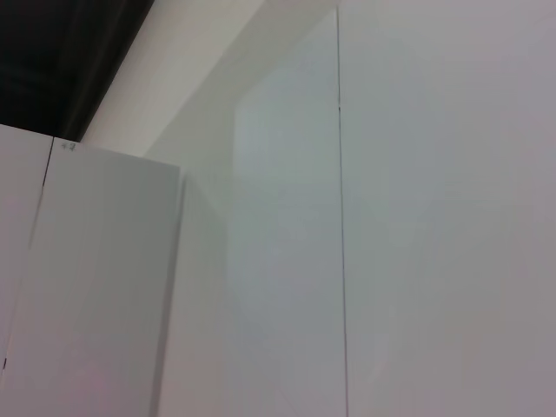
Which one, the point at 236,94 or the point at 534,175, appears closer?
the point at 534,175

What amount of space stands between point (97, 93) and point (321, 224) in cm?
227.9

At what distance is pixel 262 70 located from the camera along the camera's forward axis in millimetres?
1130

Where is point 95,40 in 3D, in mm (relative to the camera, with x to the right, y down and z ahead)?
(-960, -872, 2718)

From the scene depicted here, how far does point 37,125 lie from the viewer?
11.482 ft

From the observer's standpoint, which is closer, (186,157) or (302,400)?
(302,400)

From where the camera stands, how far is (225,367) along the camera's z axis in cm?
98.1

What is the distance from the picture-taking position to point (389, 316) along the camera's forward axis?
2.100 ft

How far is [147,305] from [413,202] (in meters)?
0.908

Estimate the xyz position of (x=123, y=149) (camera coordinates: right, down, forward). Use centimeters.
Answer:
(-64.5, -24.5, 213.3)

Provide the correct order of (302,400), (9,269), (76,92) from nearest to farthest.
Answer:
(302,400)
(9,269)
(76,92)

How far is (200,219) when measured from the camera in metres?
1.302

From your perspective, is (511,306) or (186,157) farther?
(186,157)

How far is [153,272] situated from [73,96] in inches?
78.97

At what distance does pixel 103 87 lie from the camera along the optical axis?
8.855 feet

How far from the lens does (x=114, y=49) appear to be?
250.0 centimetres

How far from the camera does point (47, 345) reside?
122.9 centimetres

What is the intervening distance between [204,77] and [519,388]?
1.209 m

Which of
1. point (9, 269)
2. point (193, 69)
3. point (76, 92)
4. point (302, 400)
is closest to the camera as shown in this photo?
point (302, 400)

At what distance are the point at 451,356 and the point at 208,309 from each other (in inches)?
26.69

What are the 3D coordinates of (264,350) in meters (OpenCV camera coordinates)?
(-0.031, 0.231, 0.869)

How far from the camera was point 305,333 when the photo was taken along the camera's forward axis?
0.781m

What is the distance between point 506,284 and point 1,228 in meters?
1.154
